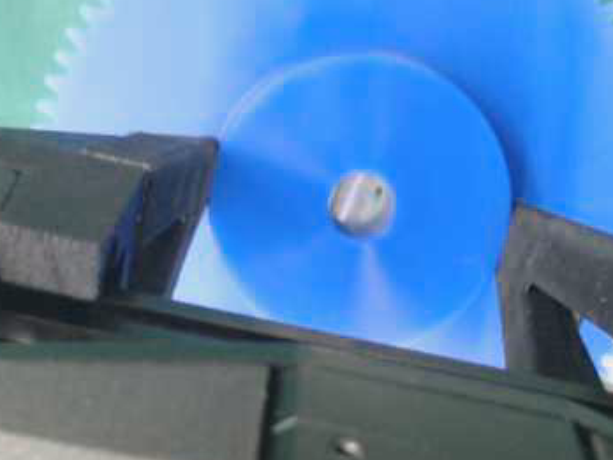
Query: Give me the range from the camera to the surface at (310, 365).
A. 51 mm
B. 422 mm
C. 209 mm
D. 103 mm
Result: D
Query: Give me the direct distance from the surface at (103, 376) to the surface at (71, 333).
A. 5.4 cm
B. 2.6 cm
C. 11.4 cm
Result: B
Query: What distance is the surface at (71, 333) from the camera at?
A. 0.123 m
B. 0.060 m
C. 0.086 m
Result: A
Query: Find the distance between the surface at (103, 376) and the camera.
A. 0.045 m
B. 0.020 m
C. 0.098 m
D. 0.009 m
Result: C
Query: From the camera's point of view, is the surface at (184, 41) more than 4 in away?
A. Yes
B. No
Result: A
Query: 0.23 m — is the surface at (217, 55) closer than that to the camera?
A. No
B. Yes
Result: B
